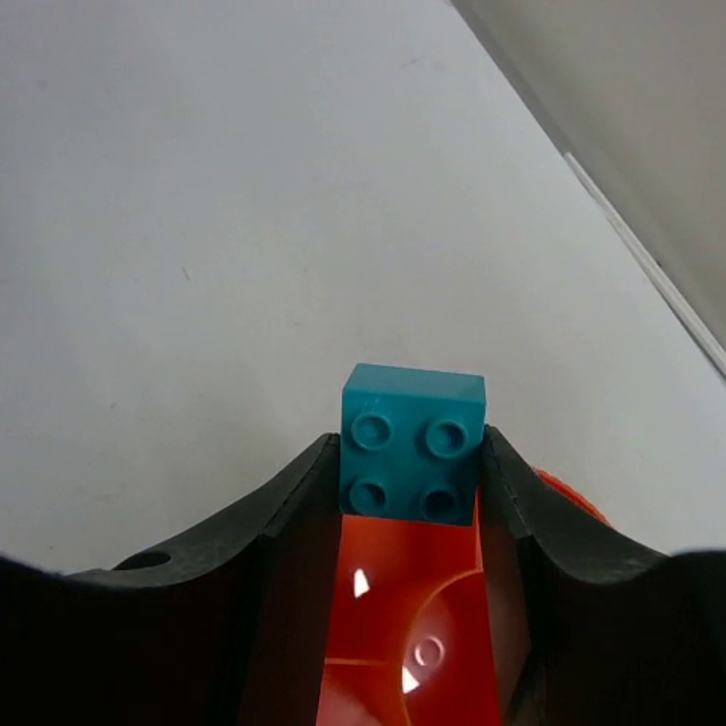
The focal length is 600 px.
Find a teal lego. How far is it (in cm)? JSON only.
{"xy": [410, 422], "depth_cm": 12.6}
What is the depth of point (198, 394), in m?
0.303
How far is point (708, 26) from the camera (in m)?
0.330
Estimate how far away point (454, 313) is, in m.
0.359
